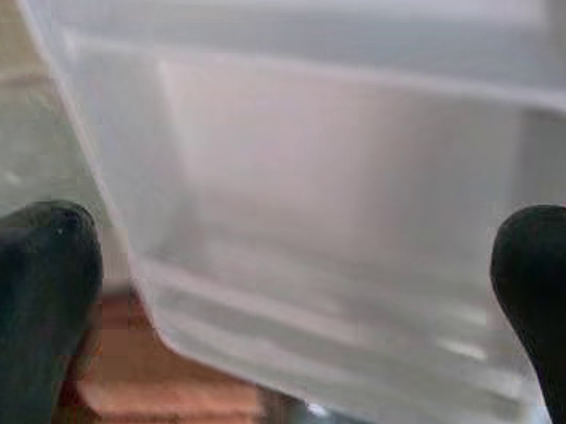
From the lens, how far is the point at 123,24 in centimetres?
42.8

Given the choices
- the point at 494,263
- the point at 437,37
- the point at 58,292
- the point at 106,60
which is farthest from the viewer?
the point at 106,60

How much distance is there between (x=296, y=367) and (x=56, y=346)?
1.636 ft

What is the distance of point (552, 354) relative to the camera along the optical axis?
0.09 meters

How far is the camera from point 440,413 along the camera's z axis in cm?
52.0

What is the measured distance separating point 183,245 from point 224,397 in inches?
9.54

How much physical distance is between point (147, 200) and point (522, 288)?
0.48m

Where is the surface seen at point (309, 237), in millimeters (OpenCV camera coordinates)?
(22, 23, 576)

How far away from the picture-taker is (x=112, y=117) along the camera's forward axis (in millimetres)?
484

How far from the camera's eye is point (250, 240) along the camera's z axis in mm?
617

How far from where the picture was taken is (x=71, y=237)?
0.09 meters

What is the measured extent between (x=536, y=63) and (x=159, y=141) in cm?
31.0

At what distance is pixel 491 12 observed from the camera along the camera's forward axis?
35.0 centimetres

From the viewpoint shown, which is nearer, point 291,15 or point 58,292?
point 58,292

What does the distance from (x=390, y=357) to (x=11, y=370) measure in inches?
18.58

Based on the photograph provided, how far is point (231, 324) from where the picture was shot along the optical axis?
22.58 inches

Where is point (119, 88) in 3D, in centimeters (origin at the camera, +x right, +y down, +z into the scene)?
(-12.2, -9.1, 47.4)

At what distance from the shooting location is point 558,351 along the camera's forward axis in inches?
3.45

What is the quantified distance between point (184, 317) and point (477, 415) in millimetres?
268

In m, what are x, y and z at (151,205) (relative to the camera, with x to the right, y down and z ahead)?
(-0.117, -0.005, 0.562)

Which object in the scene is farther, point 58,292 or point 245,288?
point 245,288

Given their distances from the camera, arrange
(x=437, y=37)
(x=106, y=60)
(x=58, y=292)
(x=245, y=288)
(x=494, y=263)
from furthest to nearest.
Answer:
(x=245, y=288) → (x=106, y=60) → (x=437, y=37) → (x=494, y=263) → (x=58, y=292)
